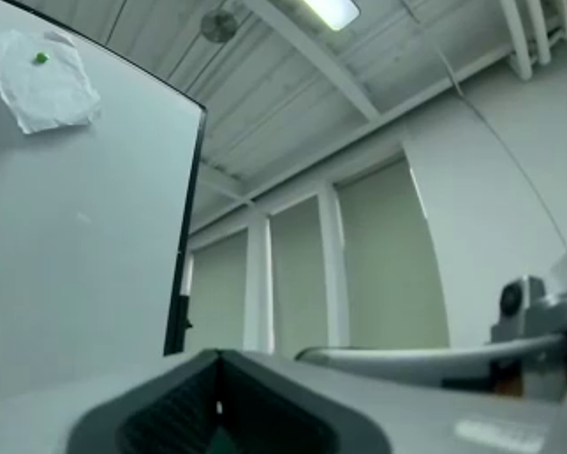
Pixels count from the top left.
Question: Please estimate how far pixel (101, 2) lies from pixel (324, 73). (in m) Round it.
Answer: About 1.46 m apart.

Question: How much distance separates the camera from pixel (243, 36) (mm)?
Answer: Roughly 1454 mm from the viewpoint.

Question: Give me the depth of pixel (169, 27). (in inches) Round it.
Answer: About 51 in.

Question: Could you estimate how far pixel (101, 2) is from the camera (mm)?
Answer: Estimated at 1030 mm.

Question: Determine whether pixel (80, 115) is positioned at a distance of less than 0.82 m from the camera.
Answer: yep

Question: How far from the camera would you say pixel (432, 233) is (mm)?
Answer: It's about 1664 mm away.

